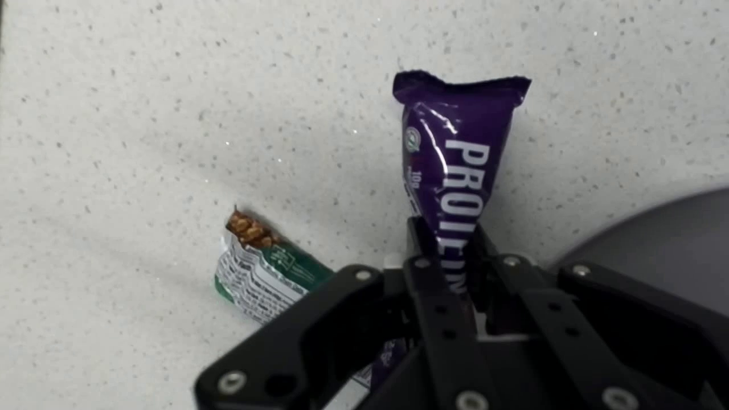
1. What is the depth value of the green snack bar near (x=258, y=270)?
Estimated at 21.1 centimeters.
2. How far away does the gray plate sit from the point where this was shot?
Its depth is about 20.5 centimeters.
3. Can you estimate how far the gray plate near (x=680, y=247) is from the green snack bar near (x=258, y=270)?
Estimated: 21.0 centimeters.
